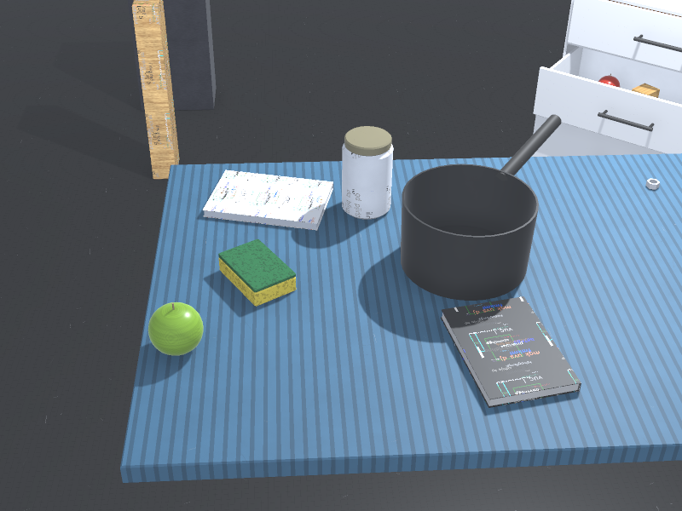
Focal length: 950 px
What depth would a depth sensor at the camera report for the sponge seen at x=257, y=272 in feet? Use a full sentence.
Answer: Looking through the camera, the sponge seen at x=257, y=272 is about 4.5ft away.
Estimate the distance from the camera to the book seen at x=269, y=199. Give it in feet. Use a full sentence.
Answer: The estimated depth of the book seen at x=269, y=199 from the camera is 5.2ft.
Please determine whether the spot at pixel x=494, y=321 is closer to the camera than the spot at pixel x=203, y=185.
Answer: yep
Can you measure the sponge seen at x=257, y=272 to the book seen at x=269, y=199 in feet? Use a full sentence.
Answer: Measured in 3D, the distance from the sponge seen at x=257, y=272 to the book seen at x=269, y=199 is 0.7ft.
